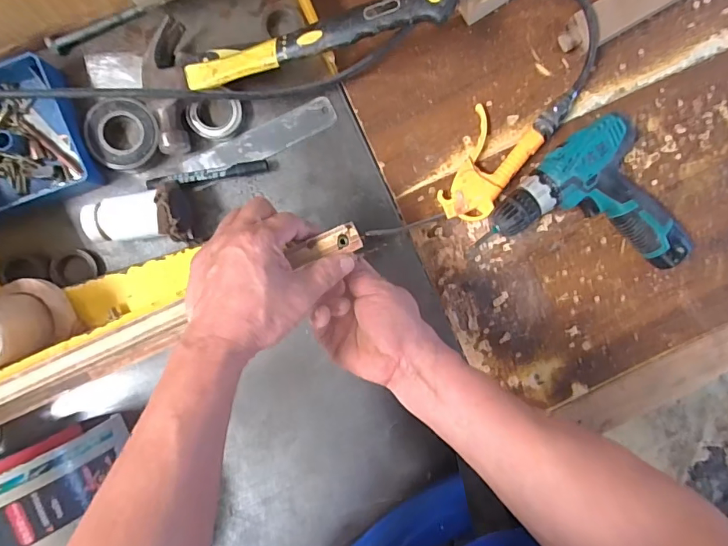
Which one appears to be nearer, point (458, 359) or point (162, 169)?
point (458, 359)

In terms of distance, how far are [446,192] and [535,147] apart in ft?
0.373

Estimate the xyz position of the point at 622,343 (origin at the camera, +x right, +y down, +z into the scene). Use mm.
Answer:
(324, 88, 557)

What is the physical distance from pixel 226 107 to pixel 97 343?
0.290m

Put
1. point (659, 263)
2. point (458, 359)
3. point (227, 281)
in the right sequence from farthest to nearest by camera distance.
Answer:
point (659, 263) → point (458, 359) → point (227, 281)

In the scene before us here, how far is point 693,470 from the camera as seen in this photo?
149.3 centimetres

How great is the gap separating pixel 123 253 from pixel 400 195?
31.9cm

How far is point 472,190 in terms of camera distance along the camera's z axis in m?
0.518

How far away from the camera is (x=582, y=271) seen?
552 millimetres

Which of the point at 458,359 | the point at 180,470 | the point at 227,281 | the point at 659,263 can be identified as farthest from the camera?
the point at 659,263

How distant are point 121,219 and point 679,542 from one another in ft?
1.806

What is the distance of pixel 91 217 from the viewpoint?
1.631 ft

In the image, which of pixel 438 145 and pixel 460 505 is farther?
pixel 438 145

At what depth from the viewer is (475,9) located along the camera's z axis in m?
0.518

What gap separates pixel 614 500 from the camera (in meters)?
0.289

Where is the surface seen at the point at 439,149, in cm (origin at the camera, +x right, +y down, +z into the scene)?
(9.0, -14.5, 54.0)

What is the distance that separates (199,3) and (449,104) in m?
0.303

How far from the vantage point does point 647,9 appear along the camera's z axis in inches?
20.71

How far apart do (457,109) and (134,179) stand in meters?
0.377

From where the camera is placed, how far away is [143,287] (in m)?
0.491

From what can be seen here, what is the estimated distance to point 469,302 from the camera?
54.7 cm

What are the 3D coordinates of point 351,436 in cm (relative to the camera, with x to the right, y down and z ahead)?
(-1.4, 19.2, 54.6)

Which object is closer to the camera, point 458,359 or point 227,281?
point 227,281
